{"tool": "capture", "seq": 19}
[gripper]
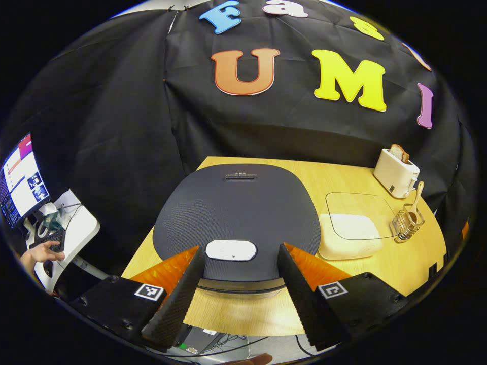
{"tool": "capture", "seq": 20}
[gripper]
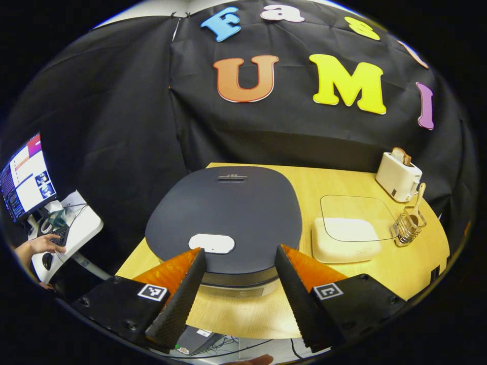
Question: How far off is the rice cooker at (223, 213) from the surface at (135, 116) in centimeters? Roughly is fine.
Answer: Around 78 centimetres.

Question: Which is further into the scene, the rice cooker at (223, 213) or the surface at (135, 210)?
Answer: The surface at (135, 210) sits farther back.

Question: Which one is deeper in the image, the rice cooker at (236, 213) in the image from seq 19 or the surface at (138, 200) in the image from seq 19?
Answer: My answer is the surface at (138, 200) in the image from seq 19.

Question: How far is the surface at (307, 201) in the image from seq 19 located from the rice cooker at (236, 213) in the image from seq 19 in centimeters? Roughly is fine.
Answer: Roughly 9 centimetres.

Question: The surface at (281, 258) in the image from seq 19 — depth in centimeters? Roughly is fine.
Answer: Maybe 12 centimetres.

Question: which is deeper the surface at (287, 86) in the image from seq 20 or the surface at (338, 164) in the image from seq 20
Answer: It's the surface at (338, 164) in the image from seq 20.

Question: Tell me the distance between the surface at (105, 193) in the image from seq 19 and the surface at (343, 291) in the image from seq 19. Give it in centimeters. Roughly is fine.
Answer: 94 centimetres or so.

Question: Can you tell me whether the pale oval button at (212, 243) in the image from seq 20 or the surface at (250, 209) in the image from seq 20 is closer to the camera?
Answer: The pale oval button at (212, 243) in the image from seq 20, I think.

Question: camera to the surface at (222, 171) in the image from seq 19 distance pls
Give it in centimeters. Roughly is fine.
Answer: It's about 27 centimetres away.

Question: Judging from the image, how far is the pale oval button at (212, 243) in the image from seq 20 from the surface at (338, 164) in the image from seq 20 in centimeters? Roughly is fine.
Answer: It's about 72 centimetres.

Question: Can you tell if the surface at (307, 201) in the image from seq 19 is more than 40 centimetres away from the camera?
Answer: No

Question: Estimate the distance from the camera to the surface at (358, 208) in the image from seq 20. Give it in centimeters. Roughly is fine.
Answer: Approximately 33 centimetres.

